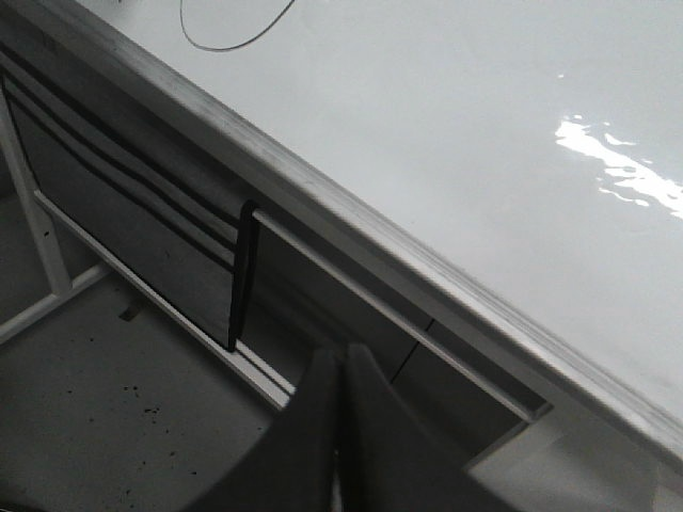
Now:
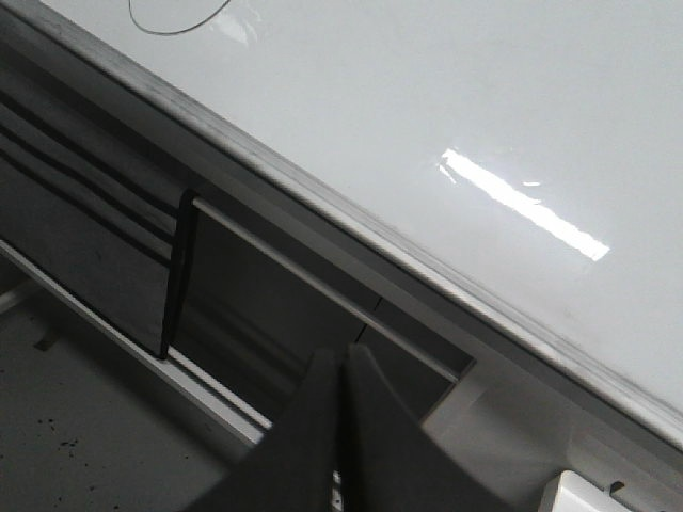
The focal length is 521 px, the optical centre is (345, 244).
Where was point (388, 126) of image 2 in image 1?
[459, 156]
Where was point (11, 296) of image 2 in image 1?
[97, 269]
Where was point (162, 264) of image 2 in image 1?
[226, 268]
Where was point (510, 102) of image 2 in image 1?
[608, 133]
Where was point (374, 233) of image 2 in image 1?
[440, 275]
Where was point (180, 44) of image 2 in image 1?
[234, 60]
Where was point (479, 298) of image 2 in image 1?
[560, 356]
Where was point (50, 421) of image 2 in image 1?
[135, 388]
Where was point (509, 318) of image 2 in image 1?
[595, 381]
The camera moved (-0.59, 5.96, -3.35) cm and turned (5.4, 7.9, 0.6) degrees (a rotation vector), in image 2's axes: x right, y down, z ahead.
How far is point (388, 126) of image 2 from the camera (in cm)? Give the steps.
Match in image 1: (459, 156)
Lens distortion: small
Without the rotation = (459, 156) rotated by (-5.4, -7.9, -0.6) degrees = (384, 206)
Shift in y = 206 - 126 = 80 px
Pixels from centre = 206 - 244 = -38 px
Depth = (focal length × move down - pixels from centre × move ahead) / shift = (521 × 5.96 - (-38) × (-3.35)) / 80 = (3105.16 - 127.3) / 80 = 2977.86 / 80 = 37.2 cm
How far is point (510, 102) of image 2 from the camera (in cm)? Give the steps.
Match in image 1: (608, 133)
Lens distortion: small
Without the rotation = (608, 133) rotated by (-5.4, -7.9, -0.6) degrees = (519, 186)
Shift in y = 186 - 102 = 84 px
Pixels from centre = 186 - 244 = -58 px
Depth = (focal length × move down - pixels from centre × move ahead) / shift = (521 × 5.96 - (-58) × (-3.35)) / 84 = (3105.16 - 194.3) / 84 = 2910.86 / 84 = 34.7 cm
